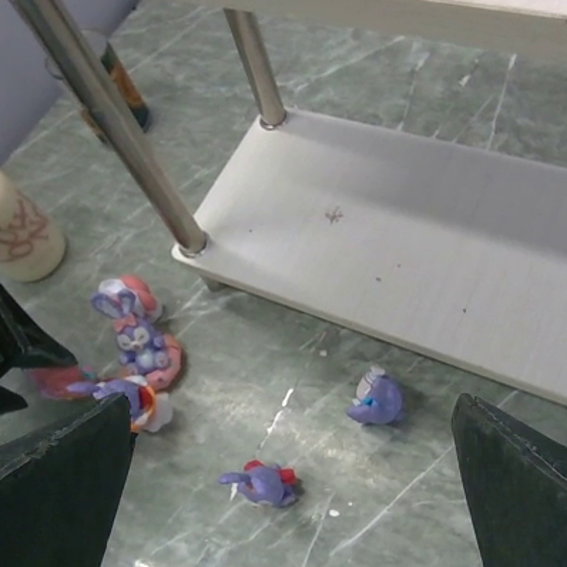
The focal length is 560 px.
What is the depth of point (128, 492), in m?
0.50
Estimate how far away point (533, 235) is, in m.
0.45
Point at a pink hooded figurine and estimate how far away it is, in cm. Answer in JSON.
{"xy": [150, 352], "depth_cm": 52.2}
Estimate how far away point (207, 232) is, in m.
0.52
